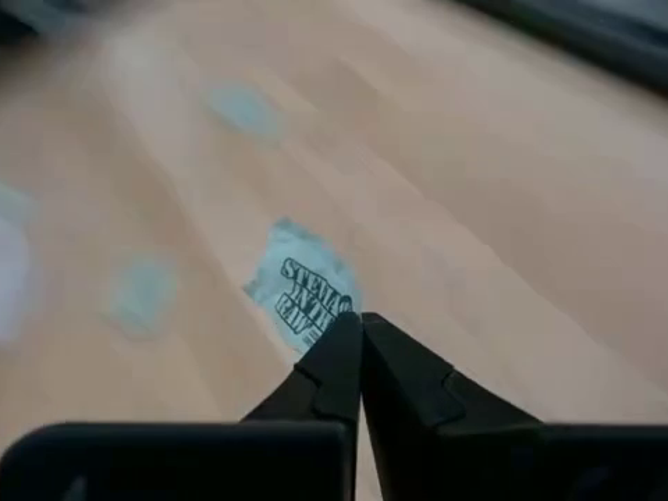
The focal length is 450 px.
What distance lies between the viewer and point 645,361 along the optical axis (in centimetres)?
22.7

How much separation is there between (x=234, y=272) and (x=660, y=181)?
267 millimetres

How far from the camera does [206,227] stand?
328mm

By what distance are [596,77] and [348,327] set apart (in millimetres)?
320

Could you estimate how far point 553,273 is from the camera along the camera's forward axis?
259mm

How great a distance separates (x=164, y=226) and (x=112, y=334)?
0.288 feet

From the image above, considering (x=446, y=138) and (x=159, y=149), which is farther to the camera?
(x=159, y=149)

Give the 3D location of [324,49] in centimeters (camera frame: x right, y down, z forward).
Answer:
(-0.9, -17.9, 40.1)

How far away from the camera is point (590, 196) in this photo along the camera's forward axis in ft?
0.91

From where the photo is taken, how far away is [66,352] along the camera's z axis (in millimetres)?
298

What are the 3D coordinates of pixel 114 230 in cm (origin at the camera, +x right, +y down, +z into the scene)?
(-17.2, -1.6, 34.5)

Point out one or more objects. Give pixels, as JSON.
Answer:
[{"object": "packet", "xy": [304, 301]}]

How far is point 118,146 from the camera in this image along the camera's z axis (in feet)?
1.30

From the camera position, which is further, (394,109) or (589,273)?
(394,109)

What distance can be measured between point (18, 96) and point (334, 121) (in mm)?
374

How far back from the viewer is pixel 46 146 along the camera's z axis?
41.9cm

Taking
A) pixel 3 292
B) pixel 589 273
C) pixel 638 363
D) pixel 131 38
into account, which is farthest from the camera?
pixel 131 38

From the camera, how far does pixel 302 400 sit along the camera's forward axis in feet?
0.21
